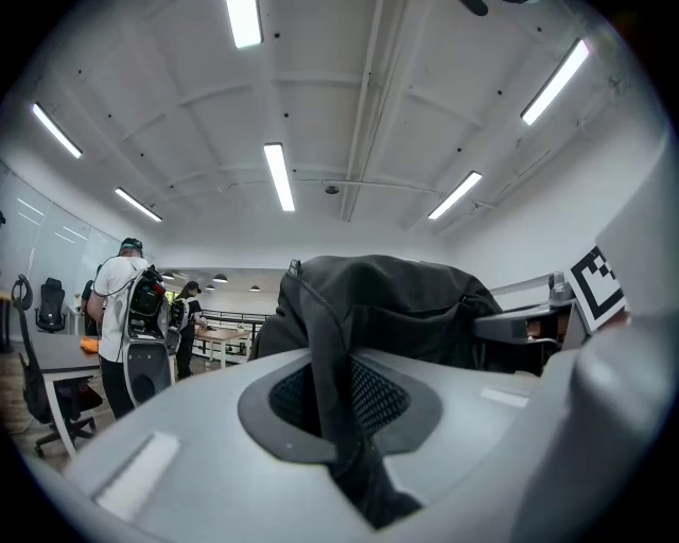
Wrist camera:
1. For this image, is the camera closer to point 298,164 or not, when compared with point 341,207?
Yes
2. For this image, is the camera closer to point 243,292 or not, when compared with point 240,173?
No
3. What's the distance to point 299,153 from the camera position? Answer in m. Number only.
2.28
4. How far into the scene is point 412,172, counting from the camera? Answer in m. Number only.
2.43
